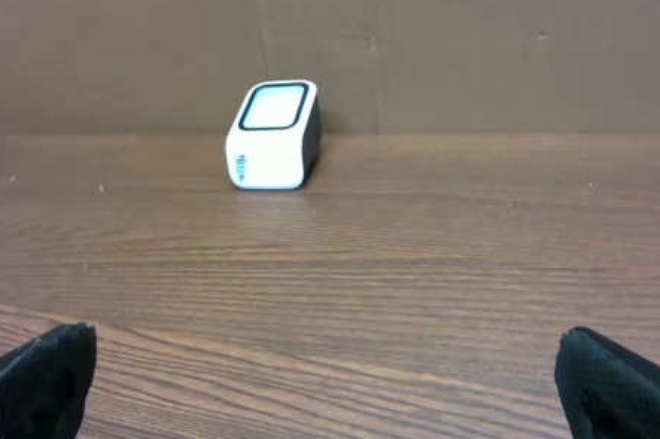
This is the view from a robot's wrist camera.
How far is it, along the gripper's heading, from the fingertips to the white barcode scanner at pixel <273, 140>? [centimeters]
Still 41.5cm.
For alignment with the white barcode scanner at pixel <273, 140>, is a rightward move of the end effector required? Answer yes or no.
no
